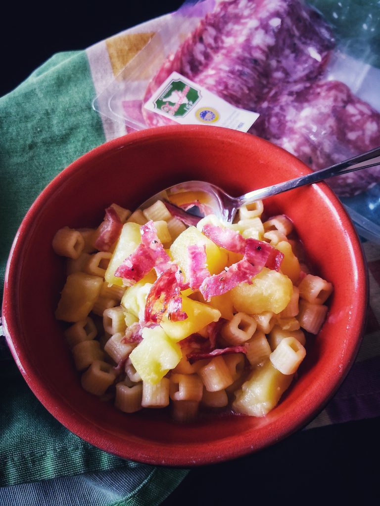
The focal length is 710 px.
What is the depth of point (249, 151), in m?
0.315
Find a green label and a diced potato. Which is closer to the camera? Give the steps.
Green label: at (177, 99), depth ≈ 38.4 cm
Diced potato: at (123, 251), depth ≈ 30.1 cm
Compare the depths: 30.1 < 38.4
Answer: diced potato
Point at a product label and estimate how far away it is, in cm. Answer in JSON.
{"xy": [196, 105], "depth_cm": 38.2}
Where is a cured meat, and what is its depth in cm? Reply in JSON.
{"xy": [228, 279], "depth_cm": 28.2}
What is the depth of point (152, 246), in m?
0.290
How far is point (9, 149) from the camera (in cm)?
37.4
